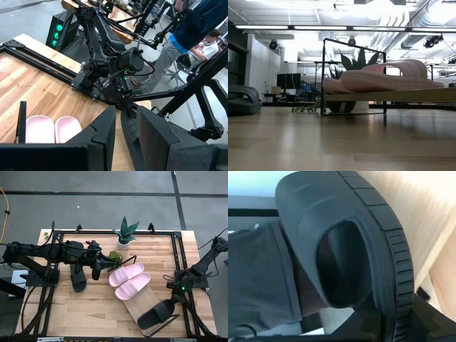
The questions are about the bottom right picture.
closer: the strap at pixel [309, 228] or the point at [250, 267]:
The strap at pixel [309, 228]
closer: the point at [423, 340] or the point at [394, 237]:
The point at [423, 340]
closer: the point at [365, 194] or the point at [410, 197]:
The point at [365, 194]
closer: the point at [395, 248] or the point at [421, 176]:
The point at [395, 248]
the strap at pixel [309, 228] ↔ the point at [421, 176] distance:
9.1 cm
